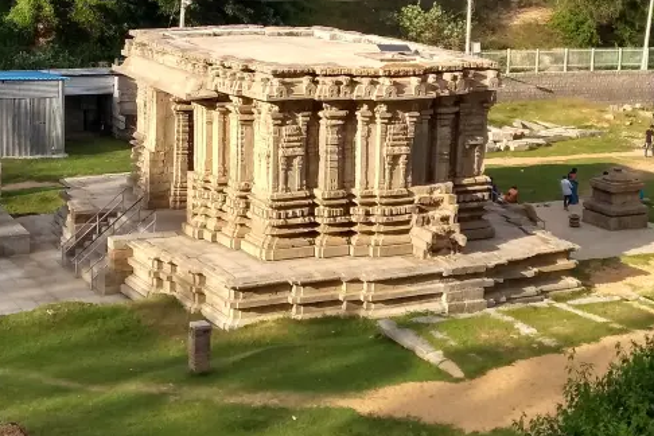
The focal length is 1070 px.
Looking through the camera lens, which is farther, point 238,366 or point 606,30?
point 606,30

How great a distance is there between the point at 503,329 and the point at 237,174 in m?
5.01

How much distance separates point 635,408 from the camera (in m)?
8.70

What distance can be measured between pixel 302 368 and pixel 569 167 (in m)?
16.2

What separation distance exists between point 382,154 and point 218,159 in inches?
118

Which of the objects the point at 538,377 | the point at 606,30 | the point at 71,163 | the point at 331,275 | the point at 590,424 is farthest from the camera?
the point at 606,30

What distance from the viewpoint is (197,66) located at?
61.2 ft

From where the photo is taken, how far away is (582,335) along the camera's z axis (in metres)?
15.5

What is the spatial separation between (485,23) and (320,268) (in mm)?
30841

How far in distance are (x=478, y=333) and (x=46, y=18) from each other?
24.9 m

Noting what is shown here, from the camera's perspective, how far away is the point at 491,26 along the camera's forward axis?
45.3 meters

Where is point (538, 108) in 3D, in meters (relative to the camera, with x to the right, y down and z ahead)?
(7.22, -3.73, 36.25)

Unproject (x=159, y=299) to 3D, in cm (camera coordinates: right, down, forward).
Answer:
(-269, 130, 1737)

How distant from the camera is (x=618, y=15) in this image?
42184mm

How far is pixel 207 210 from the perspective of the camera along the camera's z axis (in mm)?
18396

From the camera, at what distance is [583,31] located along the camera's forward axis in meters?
42.6

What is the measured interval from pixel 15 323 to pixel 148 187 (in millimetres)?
4664

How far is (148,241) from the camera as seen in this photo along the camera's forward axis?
60.2 ft

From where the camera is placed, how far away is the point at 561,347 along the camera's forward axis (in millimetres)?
15063

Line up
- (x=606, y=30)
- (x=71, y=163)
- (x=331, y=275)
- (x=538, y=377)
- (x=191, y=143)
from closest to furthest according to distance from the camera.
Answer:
(x=538, y=377), (x=331, y=275), (x=191, y=143), (x=71, y=163), (x=606, y=30)

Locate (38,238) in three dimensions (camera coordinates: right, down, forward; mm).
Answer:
(-5823, 412, 21815)

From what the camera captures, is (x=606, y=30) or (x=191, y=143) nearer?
(x=191, y=143)
